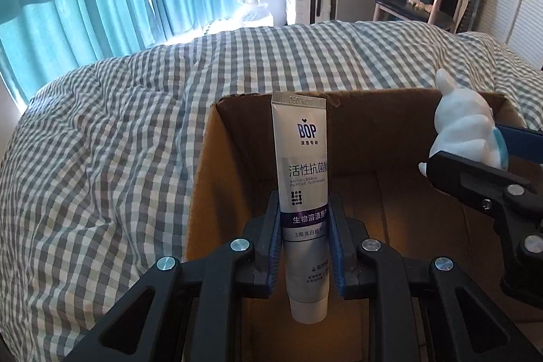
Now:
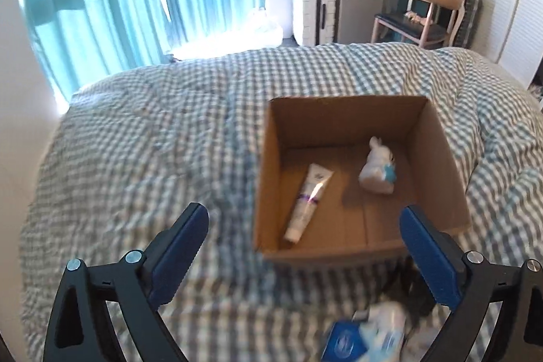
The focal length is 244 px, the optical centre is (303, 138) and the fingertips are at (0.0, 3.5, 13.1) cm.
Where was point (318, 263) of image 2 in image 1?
out of view
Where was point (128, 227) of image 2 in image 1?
[39, 304]
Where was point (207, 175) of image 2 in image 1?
[137, 229]
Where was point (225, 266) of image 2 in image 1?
out of view
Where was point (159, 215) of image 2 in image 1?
[70, 294]
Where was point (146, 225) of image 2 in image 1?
[55, 307]
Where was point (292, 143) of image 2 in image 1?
[268, 170]
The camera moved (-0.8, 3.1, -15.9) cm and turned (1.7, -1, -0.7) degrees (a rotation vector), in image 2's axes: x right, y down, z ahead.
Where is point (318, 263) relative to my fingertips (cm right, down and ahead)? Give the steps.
Same point in image 1: out of view, so can't triangulate
Depth ≈ 21.9 cm
Right of the camera ≈ 1.5 cm
Down from the camera ≈ 12.5 cm
Offset = (right, down, depth) - fingertips = (1.5, 12.5, 21.9) - (0.0, 3.5, 13.1) = (1.5, 9.0, 8.8) cm
Would the fingertips close on that exact spot? no
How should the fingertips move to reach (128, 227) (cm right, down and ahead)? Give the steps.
Same point in image 1: (39, 304)
Lens distortion: too large to triangulate
Depth ≈ 22.0 cm
Right of the camera ≈ -20.9 cm
Down from the camera ≈ 10.6 cm
Offset = (right, down, depth) - fingertips = (-20.9, 10.6, 22.0) - (0.0, 3.5, 13.1) = (-20.9, 7.1, 8.9) cm
Would the fingertips close on that exact spot? no
